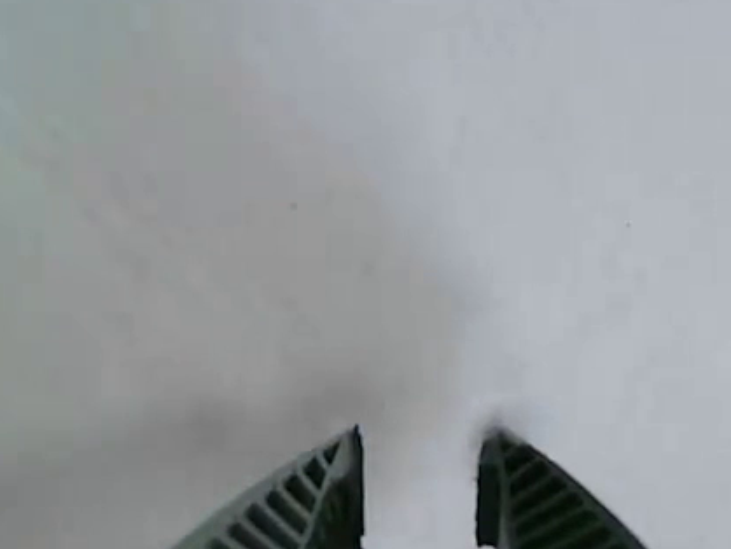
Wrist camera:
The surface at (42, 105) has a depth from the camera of 148 mm.
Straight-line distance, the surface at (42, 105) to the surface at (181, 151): 26 mm.
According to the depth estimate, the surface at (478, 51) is 149 mm from the camera.
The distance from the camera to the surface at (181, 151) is 147 mm.
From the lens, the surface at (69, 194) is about 147 mm away.
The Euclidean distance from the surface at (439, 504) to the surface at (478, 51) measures 83 mm.
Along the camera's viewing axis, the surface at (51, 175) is 147 mm out.
